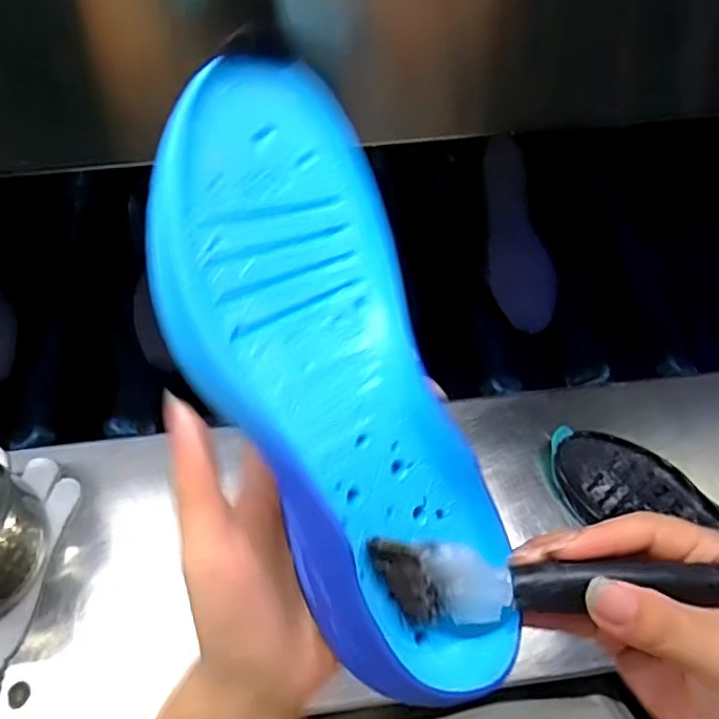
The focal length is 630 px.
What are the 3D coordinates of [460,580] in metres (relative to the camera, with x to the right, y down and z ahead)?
(0.036, 0.079, 0.225)

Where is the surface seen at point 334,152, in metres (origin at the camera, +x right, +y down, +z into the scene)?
(-0.010, -0.083, 0.251)

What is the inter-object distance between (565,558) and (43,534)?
1.419 ft

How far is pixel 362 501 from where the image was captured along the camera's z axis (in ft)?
0.770

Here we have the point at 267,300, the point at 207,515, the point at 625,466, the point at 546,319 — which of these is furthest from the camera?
the point at 546,319

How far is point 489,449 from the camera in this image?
56.7cm

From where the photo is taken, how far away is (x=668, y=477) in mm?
526

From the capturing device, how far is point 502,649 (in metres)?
0.234

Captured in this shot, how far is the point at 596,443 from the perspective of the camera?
54.0cm

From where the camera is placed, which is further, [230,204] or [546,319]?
[546,319]

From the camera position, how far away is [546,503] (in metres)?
0.540

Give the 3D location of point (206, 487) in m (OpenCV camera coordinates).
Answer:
(-0.052, 0.044, 0.214)

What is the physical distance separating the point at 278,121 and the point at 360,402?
0.371 feet

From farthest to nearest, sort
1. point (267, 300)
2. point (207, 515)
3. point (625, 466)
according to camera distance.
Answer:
point (625, 466) → point (267, 300) → point (207, 515)

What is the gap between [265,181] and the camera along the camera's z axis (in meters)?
0.241

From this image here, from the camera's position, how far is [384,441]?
245 millimetres

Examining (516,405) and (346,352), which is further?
(516,405)

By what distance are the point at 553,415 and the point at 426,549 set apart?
0.383 metres

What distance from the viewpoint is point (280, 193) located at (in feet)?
0.800

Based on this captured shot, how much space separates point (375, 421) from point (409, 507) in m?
0.036

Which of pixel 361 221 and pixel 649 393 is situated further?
pixel 649 393

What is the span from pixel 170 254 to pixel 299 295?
0.166 ft

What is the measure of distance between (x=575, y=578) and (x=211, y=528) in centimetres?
12.9
